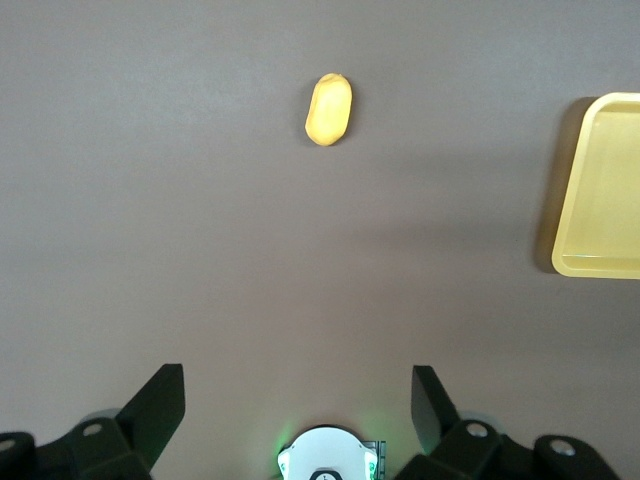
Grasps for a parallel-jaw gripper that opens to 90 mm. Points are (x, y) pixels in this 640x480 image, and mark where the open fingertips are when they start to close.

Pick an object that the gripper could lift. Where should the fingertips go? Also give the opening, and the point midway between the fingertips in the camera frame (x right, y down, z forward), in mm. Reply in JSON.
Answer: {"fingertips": [[302, 105], [355, 116]], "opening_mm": 74, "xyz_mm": [9, -183, 534]}

